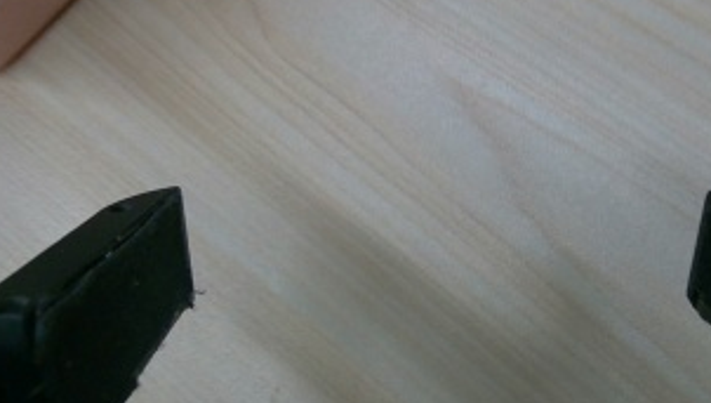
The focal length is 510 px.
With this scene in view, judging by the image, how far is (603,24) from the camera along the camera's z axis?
0.419 ft

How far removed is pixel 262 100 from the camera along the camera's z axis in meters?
0.135

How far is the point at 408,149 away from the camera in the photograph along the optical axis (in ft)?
0.422

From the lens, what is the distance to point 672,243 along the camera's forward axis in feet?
0.386

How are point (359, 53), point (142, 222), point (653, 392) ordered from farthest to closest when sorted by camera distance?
point (359, 53)
point (653, 392)
point (142, 222)

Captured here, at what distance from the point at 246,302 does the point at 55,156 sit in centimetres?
6.5

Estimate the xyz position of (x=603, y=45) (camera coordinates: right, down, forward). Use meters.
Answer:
(0.065, -0.041, 0.127)

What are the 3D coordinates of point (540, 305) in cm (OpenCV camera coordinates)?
(4.4, 2.4, 11.9)

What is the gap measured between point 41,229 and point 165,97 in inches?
1.81

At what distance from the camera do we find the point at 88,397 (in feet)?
0.216

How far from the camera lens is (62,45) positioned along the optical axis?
0.475 feet

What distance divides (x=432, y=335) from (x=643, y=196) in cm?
6.2

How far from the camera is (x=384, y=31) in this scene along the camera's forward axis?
134 millimetres

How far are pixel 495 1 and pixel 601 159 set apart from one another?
0.050 m

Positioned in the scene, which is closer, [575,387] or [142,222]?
[142,222]

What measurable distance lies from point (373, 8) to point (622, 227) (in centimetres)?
8.5

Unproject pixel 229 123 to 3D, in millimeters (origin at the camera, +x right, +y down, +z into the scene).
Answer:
(-33, -20, 135)

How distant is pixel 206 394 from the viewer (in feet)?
0.411

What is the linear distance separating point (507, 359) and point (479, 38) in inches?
3.17

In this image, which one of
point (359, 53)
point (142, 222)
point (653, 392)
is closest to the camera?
point (142, 222)

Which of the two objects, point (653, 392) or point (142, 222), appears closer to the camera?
point (142, 222)

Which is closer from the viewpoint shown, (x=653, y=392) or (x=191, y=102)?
(x=653, y=392)

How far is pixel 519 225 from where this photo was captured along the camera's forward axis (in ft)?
0.402
